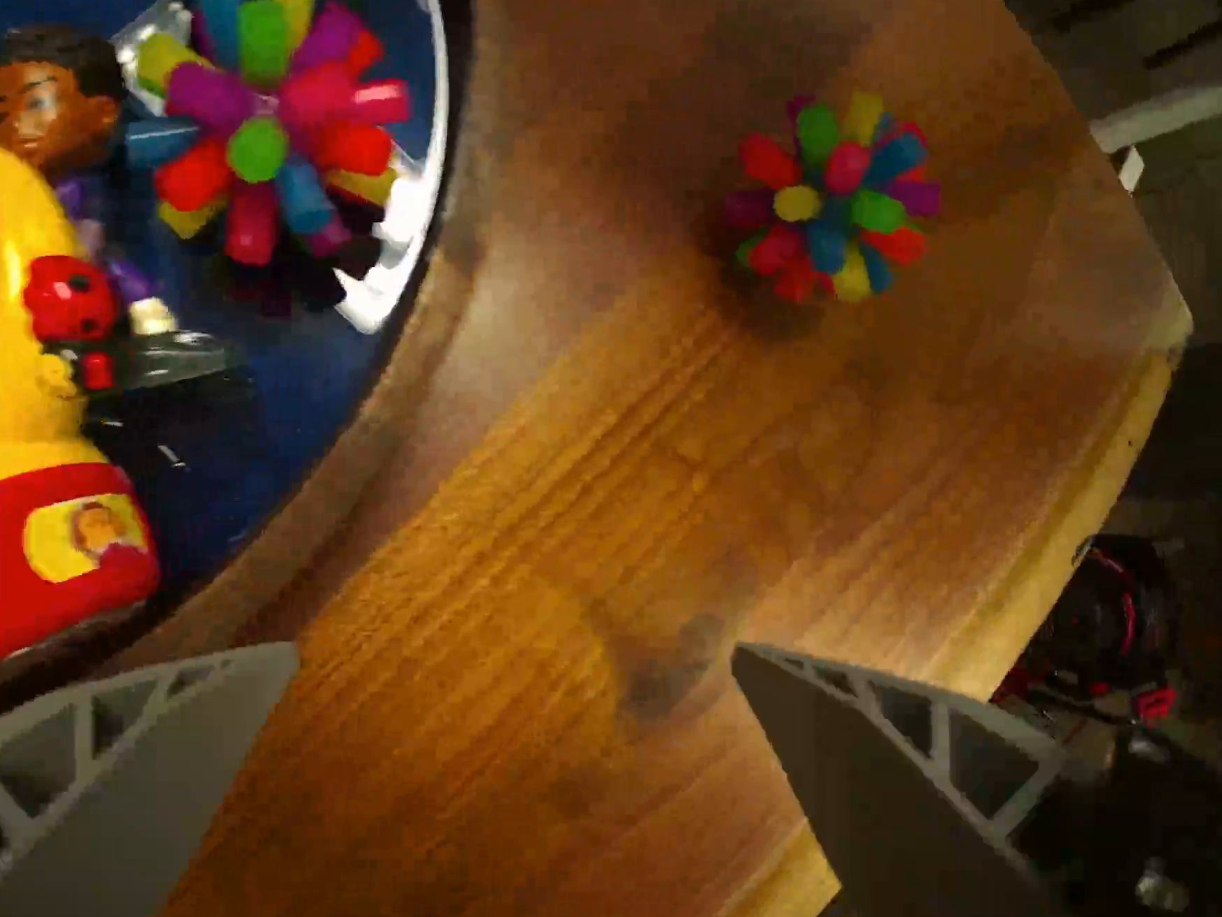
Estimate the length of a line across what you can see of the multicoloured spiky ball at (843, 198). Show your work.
Physical span ≈ 7.3 cm
Edges: (724, 209), (939, 190)
Span in pixels = √((939 − 724)² + (209 − 190)²) = 216 px
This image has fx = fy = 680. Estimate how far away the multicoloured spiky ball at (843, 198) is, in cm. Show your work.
Depth = focal length × physical span ÷ span in pixels = 680 × 7.3 ÷ 216 = 23.0 cm
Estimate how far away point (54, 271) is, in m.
0.139
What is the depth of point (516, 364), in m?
0.242
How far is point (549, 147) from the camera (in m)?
0.243
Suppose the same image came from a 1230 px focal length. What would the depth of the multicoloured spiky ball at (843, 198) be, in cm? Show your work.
Depth = focal length × physical span ÷ span in pixels = 1230 × 7.3 ÷ 216 = 41.6 cm
